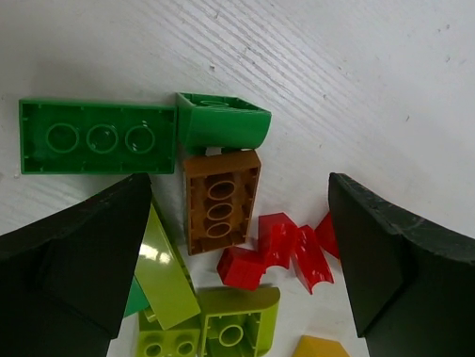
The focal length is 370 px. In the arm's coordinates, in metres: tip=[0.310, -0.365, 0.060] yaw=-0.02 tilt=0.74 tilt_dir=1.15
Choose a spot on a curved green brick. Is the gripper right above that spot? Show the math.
Curved green brick: at (223, 121)
Going straight down, the gripper lands at: (231, 175)
Gap right in the picture ≈ -0.005 m
Gap up in the picture ≈ 0.025 m
Picture right, in the arm's axes = (cos(yaw), sin(yaw)) = (cos(-0.02), sin(-0.02)) = (1.000, -0.020)
Picture up, in the arm's axes = (-sin(yaw), cos(yaw)) = (0.020, 1.000)
Move = gap right × picture right + gap up × picture up = -0.005 × (1.000, -0.020) + 0.025 × (0.020, 1.000) = (-0.005, 0.025) m
Goal = tip + move = (0.310, -0.365) + (-0.005, 0.025) = (0.305, -0.340) m
Distance to move = √((-0.005)² + 0.025²) = 0.025 m
Lined up (within 0.02 m)? 0.025 ≥ 0.02, so no
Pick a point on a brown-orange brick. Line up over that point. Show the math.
Brown-orange brick: at (221, 201)
Going straight down, the gripper lands at: (231, 175)
Gap right in the picture ≈ -0.003 m
Gap up in the picture ≈ -0.014 m
Picture right, in the arm's axes = (cos(yaw), sin(yaw)) = (cos(-0.02), sin(-0.02)) = (1.000, -0.020)
Picture up, in the arm's axes = (-sin(yaw), cos(yaw)) = (0.020, 1.000)
Move = gap right × picture right + gap up × picture up = -0.003 × (1.000, -0.020) + (-0.014) × (0.020, 1.000) = (-0.003, -0.014) m
Goal = tip + move = (0.310, -0.365) + (-0.003, -0.014) = (0.307, -0.379) m
Distance to move = √((-0.003)² + (-0.014)²) = 0.014 m
Lined up before the move (within 0.02 m)? 0.014 < 0.02, so yes
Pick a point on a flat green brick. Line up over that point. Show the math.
Flat green brick: at (98, 137)
Going straight down, the gripper lands at: (231, 175)
Gap right in the picture ≈ -0.052 m
Gap up in the picture ≈ 0.015 m
Picture right, in the arm's axes = (cos(yaw), sin(yaw)) = (cos(-0.02), sin(-0.02)) = (1.000, -0.020)
Picture up, in the arm's axes = (-sin(yaw), cos(yaw)) = (0.020, 1.000)
Move = gap right × picture right + gap up × picture up = -0.052 × (1.000, -0.020) + 0.015 × (0.020, 1.000) = (-0.052, 0.016) m
Goal = tip + move = (0.310, -0.365) + (-0.052, 0.016) = (0.258, -0.349) m
Distance to move = √((-0.052)² + 0.016²) = 0.054 m
Lined up before the move (within 0.02 m)? 0.054 ≥ 0.02, so no
